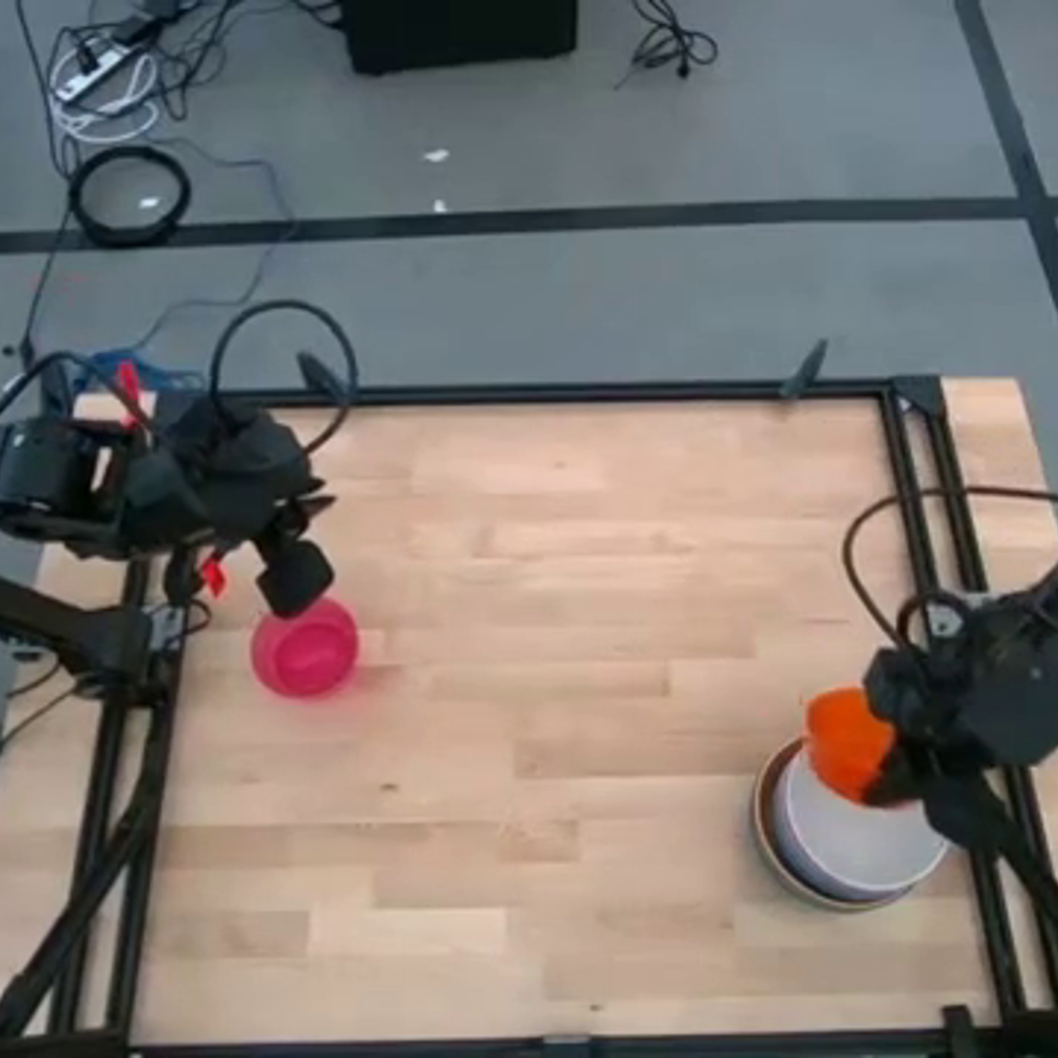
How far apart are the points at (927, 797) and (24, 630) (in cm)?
75.4
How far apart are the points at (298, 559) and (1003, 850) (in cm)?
53.2
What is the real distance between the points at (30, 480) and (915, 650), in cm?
64.8
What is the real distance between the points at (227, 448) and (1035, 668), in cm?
51.8
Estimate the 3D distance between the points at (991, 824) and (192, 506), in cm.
55.7
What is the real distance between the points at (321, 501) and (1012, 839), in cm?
57.1
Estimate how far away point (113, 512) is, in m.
0.594
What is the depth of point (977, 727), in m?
0.656
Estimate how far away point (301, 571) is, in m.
0.697
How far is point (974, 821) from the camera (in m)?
0.615
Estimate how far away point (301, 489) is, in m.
0.792
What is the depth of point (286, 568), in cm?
70.2
